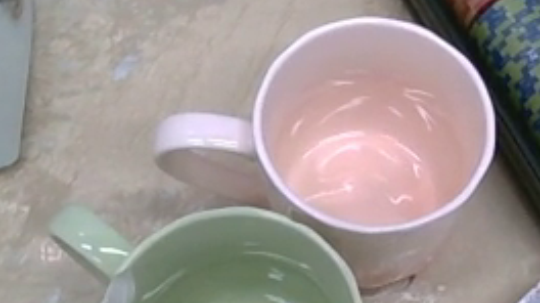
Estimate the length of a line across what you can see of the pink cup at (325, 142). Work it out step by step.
Real span ≈ 8.6 cm
Opposite edges: (284, 213), (397, 21)
Apparent span = √((397 − 284)² + (213 − 21)²) = 223 px
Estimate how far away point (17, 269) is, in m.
0.347
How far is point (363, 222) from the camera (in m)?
0.361
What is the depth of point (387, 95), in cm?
33.7
